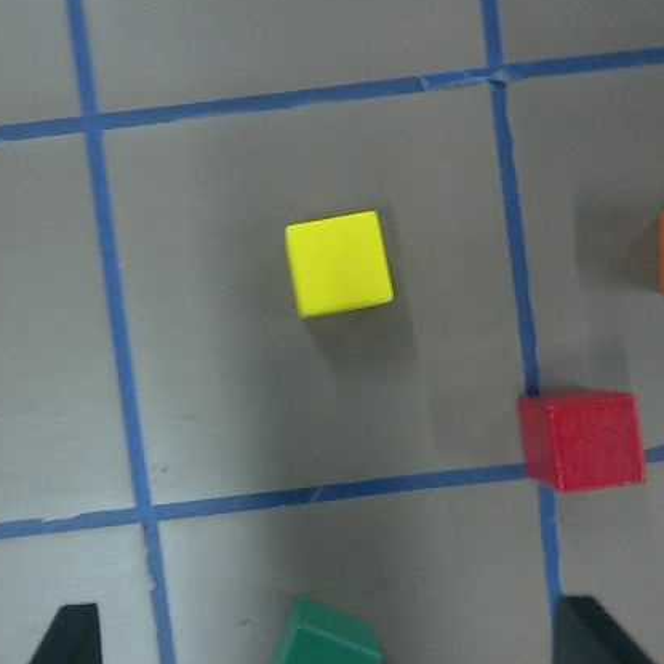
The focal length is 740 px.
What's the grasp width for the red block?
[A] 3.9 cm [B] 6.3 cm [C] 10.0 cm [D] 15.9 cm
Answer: B
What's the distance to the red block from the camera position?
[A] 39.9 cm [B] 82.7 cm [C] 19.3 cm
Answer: A
